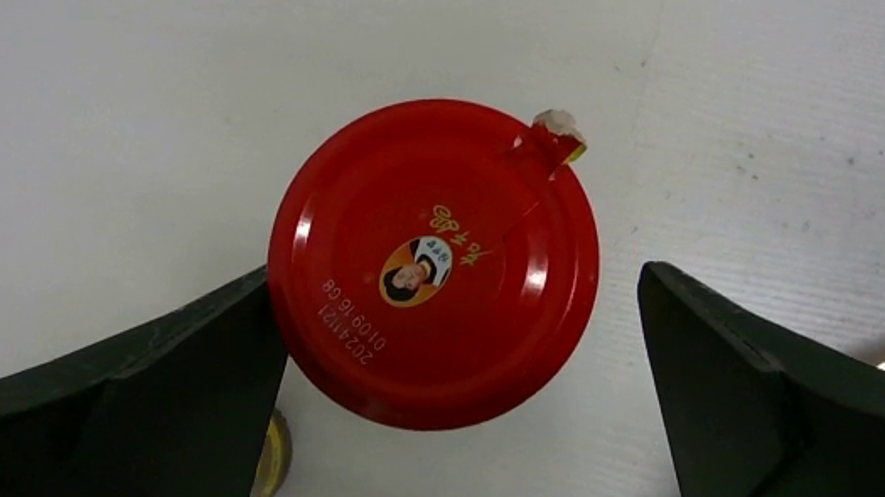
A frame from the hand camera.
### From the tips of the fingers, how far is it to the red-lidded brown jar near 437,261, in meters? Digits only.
0.024

